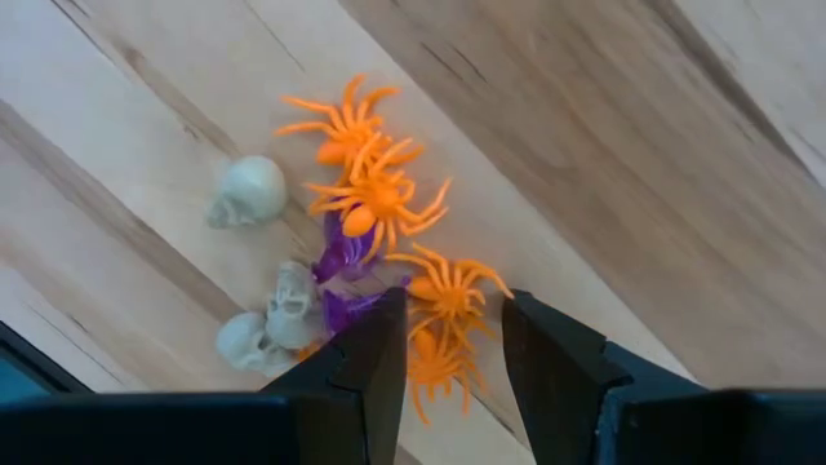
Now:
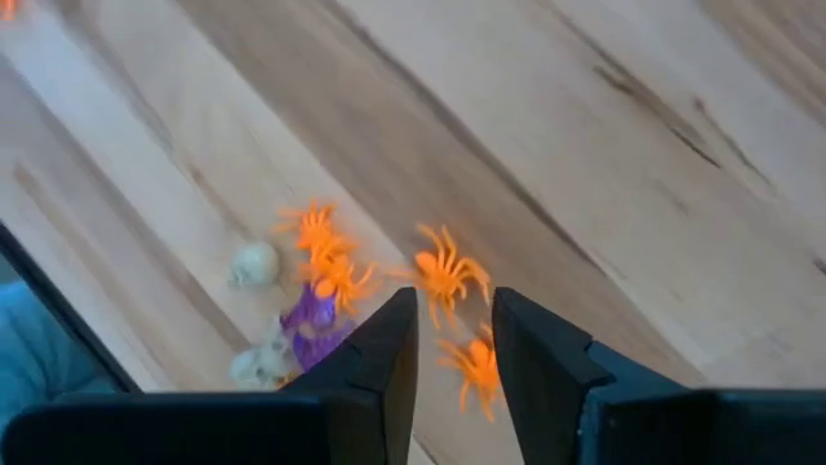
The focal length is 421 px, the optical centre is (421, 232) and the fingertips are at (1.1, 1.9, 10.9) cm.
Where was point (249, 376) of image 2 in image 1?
[248, 352]
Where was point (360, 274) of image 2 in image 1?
[427, 197]
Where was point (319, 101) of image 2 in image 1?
out of view
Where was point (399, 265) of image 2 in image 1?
[488, 178]
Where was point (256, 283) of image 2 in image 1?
[255, 218]
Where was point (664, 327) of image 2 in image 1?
out of view
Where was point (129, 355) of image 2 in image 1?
[46, 331]
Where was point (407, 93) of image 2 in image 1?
out of view
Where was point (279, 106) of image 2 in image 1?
out of view
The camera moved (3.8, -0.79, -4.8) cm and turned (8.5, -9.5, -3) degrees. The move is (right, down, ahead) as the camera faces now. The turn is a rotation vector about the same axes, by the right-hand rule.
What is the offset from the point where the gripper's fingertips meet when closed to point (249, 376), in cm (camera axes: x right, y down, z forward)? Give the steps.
In image 1: (248, 352)
Lens distortion: small
Without the rotation = (248, 352) rotated by (-8.5, 9.5, 3) degrees = (311, 407)
Shift in x = 311 − 249 = 62 px
Pixels from centre = 311 − 421 = -110 px
Depth = (focal length × move right − pixels from centre × move ahead) ÷ shift = (421 × 3.8 − (-110) × (-4.8)) ÷ 62 = (1599.8 − 528) ÷ 62 = 1071.8 ÷ 62 = 17.3 cm
Right of the camera = (x − centre x) × depth ÷ focal length = (249 − 421) × 17.3 ÷ 421 = -7.1 cm
Down from the camera = (y − centre y) × depth ÷ focal length = (376 − 232) × 17.3 ÷ 421 = 5.9 cm
Offset = (right, down, depth) − fingertips = (-7.1, 5.9, 17.3) − (1.1, 1.9, 10.9) = (-8.2, 4.0, 6.4) cm
Between the fingers? no
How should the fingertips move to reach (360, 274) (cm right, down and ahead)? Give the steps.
In image 1: (427, 197)
Lens distortion: small
Without the rotation = (427, 197) rotated by (-8.5, 9.5, 3) degrees = (498, 262)
Shift in x = 498 − 360 = 138 px
Pixels from centre = 498 − 421 = 77 px
Depth = (focal length × move right − pixels from centre × move ahead) ÷ shift = (421 × 3.8 − 77 × (-4.8)) ÷ 138 = (1599.8 − (-369.6)) ÷ 138 = 1969.4 ÷ 138 = 14.3 cm
Right of the camera = (x − centre x) × depth ÷ focal length = (360 − 421) × 14.3 ÷ 421 = -2.1 cm
Down from the camera = (y − centre y) × depth ÷ focal length = (274 − 232) × 14.3 ÷ 421 = 1.4 cm
Offset = (right, down, depth) − fingertips = (-2.1, 1.4, 14.3) − (1.1, 1.9, 10.9) = (-3.2, -0.5, 3.4) cm
Between the fingers? no
